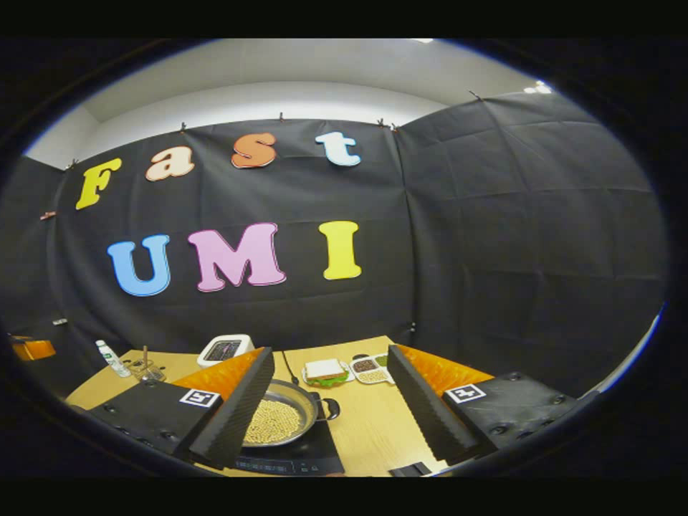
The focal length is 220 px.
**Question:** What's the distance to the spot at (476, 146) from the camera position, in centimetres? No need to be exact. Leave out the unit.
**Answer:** 57

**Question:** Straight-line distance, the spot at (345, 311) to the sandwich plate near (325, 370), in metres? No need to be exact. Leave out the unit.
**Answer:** 0.37

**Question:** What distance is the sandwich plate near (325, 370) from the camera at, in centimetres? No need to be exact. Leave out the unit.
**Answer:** 52

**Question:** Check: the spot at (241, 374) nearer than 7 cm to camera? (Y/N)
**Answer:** N

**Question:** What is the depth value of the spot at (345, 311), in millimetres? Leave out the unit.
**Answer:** 871

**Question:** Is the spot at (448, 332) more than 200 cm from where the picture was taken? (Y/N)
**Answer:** N

